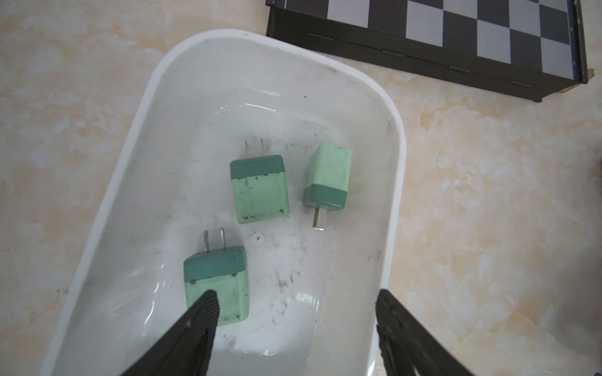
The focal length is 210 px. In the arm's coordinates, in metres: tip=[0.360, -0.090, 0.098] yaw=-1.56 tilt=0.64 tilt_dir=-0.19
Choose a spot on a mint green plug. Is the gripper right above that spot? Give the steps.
Mint green plug: pixel (214, 269)
Where the gripper would land: (284, 265)
Error right in the picture ≈ -0.051 m
Error up in the picture ≈ 0.004 m
Picture right, in the arm's axes = (cos(yaw), sin(yaw)) = (cos(-1.56), sin(-1.56)) = (0.011, -1.000)
Picture up, in the arm's axes = (-sin(yaw), cos(yaw)) = (1.000, 0.011)
Move = error right · picture right + error up · picture up = -0.051 · (0.011, -1.000) + 0.004 · (1.000, 0.011) = (0.003, 0.051) m
Goal = tip + move = (0.360, -0.090) + (0.003, 0.051) = (0.363, -0.039) m
Distance to move = √(0.003² + 0.051²) = 0.051 m
Lined up (within 0.02 m)? 0.051 ≥ 0.02, so no
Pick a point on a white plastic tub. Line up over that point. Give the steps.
White plastic tub: pixel (237, 86)
Where the gripper would land: (284, 265)
Error right in the picture ≈ -0.042 m
Error up in the picture ≈ 0.137 m
Picture right, in the arm's axes = (cos(yaw), sin(yaw)) = (cos(-1.56), sin(-1.56)) = (0.011, -1.000)
Picture up, in the arm's axes = (-sin(yaw), cos(yaw)) = (1.000, 0.011)
Move = error right · picture right + error up · picture up = -0.042 · (0.011, -1.000) + 0.137 · (1.000, 0.011) = (0.137, 0.044) m
Goal = tip + move = (0.360, -0.090) + (0.137, 0.044) = (0.497, -0.046) m
Distance to move = √(0.137² + 0.044²) = 0.144 m
Lined up before moving (within 0.02 m)? 0.144 ≥ 0.02, so no
